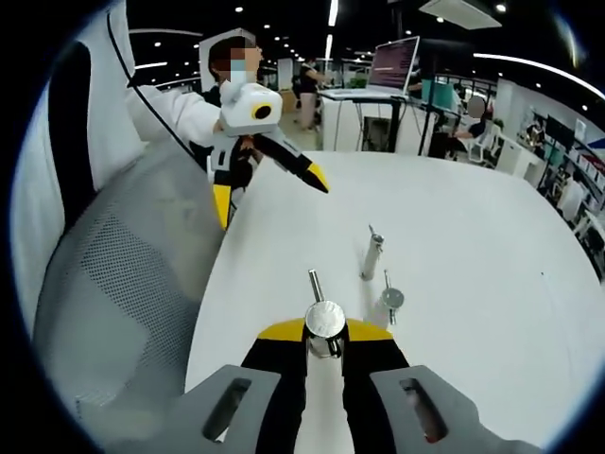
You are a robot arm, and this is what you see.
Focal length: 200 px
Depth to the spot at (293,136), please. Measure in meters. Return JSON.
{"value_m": 3.191}

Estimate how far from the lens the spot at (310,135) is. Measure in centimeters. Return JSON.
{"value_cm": 321.4}

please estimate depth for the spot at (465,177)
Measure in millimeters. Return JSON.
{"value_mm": 459}

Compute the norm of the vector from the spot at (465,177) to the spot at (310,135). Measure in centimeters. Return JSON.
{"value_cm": 318.2}

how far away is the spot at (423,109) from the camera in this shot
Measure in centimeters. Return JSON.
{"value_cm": 151.8}

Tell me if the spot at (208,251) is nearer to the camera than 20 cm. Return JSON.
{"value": false}

